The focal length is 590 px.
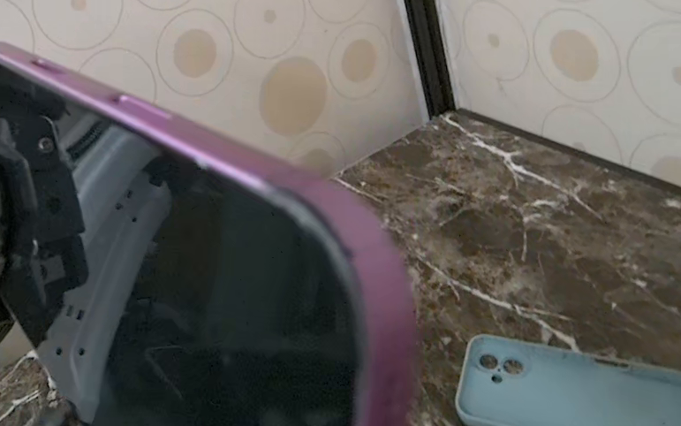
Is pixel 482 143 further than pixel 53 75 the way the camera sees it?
Yes

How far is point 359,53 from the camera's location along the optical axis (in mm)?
839

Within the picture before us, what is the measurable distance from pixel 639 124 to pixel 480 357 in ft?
1.032

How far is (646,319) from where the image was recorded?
54.7 centimetres

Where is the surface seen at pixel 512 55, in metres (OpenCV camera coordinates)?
(0.207, -0.188, 0.782)

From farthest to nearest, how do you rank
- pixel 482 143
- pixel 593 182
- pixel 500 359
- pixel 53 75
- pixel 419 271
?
1. pixel 482 143
2. pixel 593 182
3. pixel 419 271
4. pixel 500 359
5. pixel 53 75

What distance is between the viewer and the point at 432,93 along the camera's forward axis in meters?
0.907

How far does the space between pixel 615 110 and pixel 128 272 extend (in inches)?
27.54

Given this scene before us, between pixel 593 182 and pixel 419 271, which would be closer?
pixel 419 271

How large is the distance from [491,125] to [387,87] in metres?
0.154

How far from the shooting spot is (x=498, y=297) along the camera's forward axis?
1.950 feet

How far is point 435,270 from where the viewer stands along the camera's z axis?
0.633m

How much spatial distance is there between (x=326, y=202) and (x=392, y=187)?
70.1 cm

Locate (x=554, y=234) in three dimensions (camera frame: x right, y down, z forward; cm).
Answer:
(19.5, 1.2, 64.1)

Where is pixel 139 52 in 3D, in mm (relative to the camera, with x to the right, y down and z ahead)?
(-241, -178, 668)

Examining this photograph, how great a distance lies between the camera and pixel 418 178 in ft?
2.491

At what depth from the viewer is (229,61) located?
28.99 inches

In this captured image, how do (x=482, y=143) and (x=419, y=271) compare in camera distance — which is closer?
(x=419, y=271)

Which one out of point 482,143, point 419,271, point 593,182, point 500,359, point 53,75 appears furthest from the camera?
point 482,143

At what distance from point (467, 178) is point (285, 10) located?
11.58 inches

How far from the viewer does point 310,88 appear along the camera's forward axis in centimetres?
81.6

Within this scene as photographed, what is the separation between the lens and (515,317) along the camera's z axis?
1.879ft

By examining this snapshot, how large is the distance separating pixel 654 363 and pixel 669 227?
14.9 centimetres
